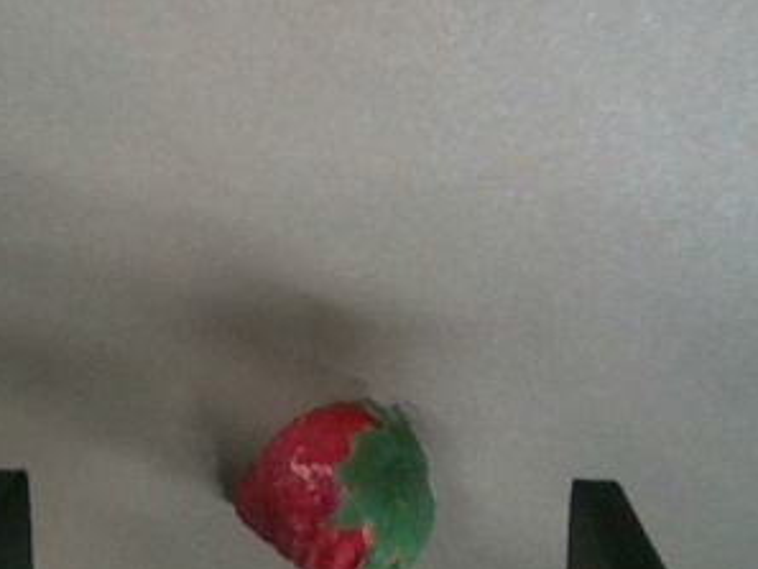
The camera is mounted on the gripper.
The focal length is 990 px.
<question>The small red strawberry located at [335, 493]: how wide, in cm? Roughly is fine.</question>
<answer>approx. 3 cm</answer>
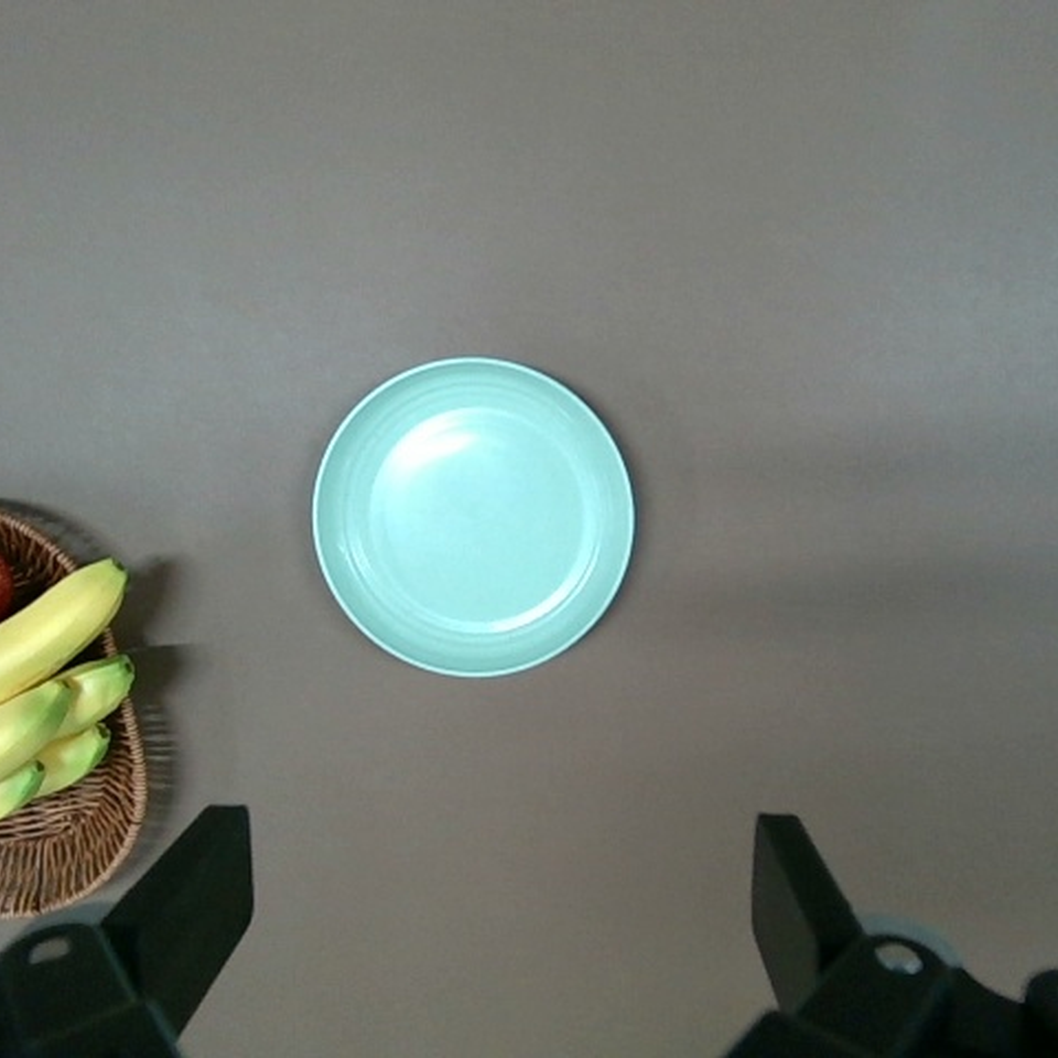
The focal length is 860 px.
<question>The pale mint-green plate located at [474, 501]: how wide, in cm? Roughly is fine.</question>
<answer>approx. 20 cm</answer>
